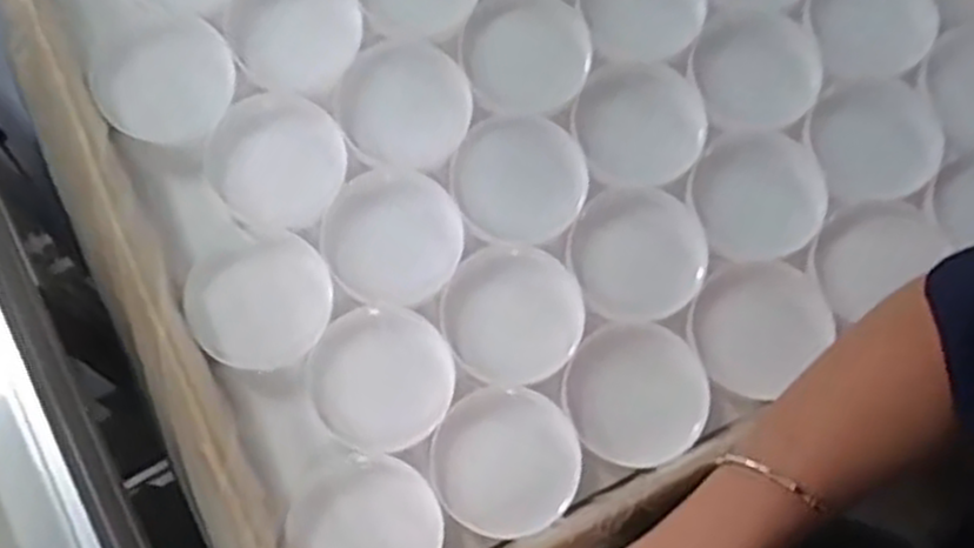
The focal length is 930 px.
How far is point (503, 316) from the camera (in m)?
0.503
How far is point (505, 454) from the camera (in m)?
0.480
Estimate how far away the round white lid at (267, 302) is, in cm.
50.7
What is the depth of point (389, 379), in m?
0.498
